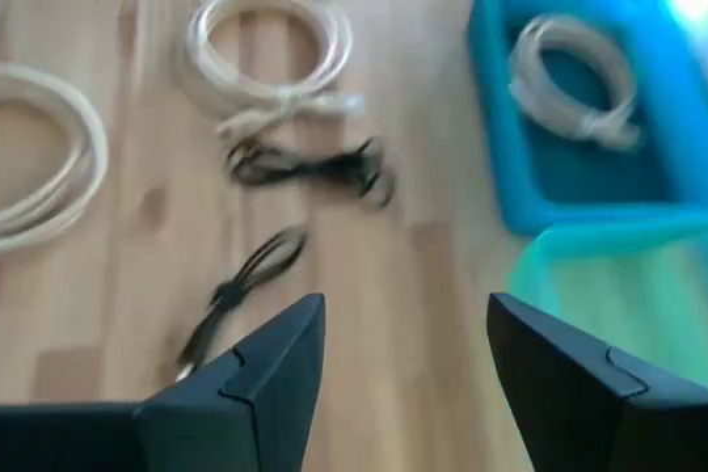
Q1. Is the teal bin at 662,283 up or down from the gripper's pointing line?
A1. down

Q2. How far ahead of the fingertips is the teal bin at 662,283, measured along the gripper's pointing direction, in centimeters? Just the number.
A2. 23.1

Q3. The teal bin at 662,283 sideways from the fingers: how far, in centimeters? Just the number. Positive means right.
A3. 23.8

